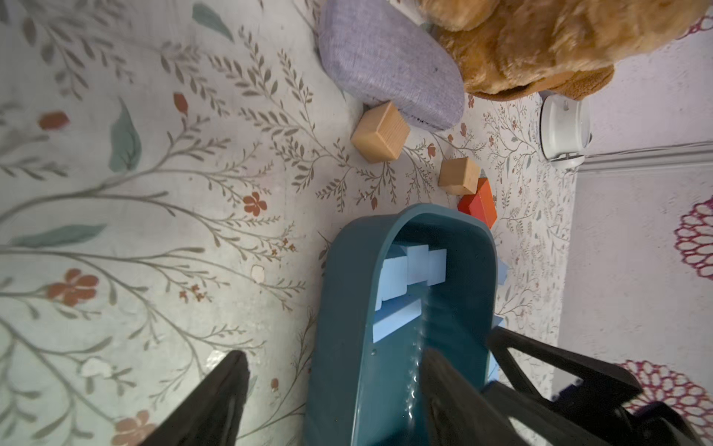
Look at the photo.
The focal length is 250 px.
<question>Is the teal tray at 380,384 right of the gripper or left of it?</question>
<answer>right</answer>
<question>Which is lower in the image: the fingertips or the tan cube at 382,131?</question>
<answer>the fingertips</answer>
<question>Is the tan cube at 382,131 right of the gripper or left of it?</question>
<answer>right</answer>
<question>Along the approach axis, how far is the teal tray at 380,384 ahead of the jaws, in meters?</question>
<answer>0.074 meters</answer>
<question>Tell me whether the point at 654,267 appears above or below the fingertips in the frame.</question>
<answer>above</answer>
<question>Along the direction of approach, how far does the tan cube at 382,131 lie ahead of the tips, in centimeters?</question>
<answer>12.9 centimeters</answer>
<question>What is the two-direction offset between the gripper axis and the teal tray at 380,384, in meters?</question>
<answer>right: 0.037 meters, then down: 0.134 meters</answer>
